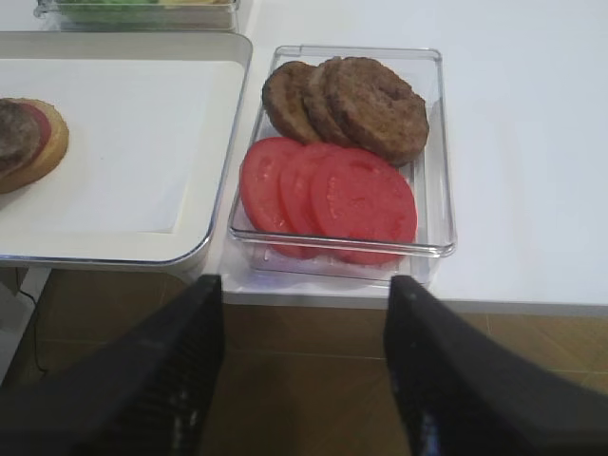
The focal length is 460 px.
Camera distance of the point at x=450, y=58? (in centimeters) 44.7 cm
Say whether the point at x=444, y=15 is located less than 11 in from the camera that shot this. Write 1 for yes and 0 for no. 0
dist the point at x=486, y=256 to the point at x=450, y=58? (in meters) 0.223 m
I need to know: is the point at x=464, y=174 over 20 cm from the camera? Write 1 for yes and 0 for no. 1
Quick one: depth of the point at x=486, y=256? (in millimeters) 315 mm
